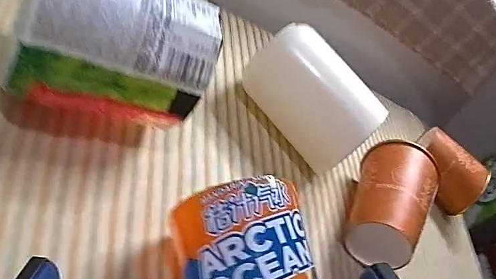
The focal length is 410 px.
Ignore everything else; how wide is the white cup located at <297, 79> in centimetres?
9.5cm
At what distance from the camera does the orange cup located at <397, 173> appear in centimetres?
28.2cm
What distance is the white cup located at <297, 79> from the camera at in centimetres?
27.2cm
